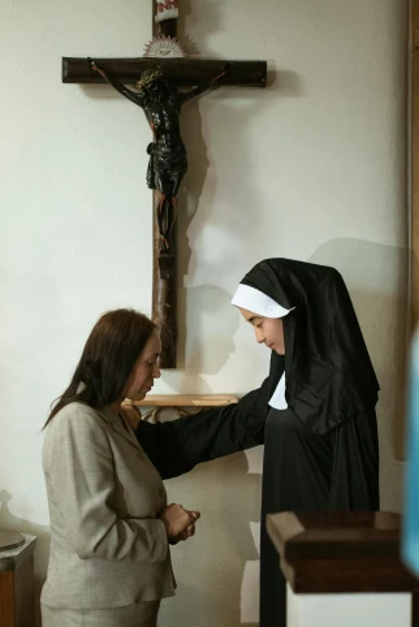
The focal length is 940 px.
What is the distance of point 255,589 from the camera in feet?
12.0

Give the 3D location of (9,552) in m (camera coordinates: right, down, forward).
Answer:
(-0.71, 0.84, 3.27)

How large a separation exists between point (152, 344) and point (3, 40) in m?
1.51

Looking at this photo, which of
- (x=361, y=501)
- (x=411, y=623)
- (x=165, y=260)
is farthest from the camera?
(x=165, y=260)

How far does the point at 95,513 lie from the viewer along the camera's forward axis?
2.73 metres

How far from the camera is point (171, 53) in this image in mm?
3599

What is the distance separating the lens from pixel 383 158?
3.71 m

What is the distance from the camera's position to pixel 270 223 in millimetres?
3701

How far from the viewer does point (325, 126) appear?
12.2 ft

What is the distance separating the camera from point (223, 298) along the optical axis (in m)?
3.70

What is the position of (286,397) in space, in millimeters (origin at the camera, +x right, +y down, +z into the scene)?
(259, 281, 3118)

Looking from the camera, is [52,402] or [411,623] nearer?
[411,623]

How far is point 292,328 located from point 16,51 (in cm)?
162

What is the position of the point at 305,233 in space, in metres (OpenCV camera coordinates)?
(0.38, -0.31, 3.70)

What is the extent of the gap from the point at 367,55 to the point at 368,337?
1102 millimetres

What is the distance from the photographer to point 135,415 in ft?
11.1

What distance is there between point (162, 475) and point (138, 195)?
1105mm

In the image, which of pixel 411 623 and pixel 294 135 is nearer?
pixel 411 623

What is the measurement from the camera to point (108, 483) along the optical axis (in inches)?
109

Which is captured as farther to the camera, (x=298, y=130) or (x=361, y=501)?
(x=298, y=130)

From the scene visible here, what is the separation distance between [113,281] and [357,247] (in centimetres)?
97

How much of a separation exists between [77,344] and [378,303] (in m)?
1.20

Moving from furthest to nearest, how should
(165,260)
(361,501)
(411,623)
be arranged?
1. (165,260)
2. (361,501)
3. (411,623)
